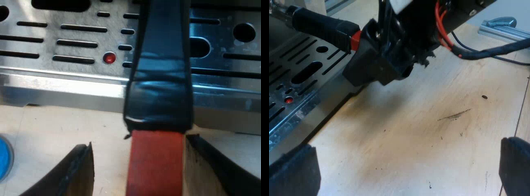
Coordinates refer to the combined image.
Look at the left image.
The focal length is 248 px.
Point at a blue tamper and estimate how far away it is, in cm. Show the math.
Location: (3, 157)
Opposite edges: (6, 139), (6, 176)
Apparent size = 176 − 139 = 37 px
Physical size ≈ 3.6 cm
Depth = focal length × physical size ÷ apparent size = 248 × 3.6 ÷ 37 = 24.1 cm
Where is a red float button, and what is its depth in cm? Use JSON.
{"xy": [109, 57], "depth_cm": 21.7}
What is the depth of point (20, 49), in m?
0.223
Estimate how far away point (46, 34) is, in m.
0.226
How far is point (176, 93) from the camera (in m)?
0.093
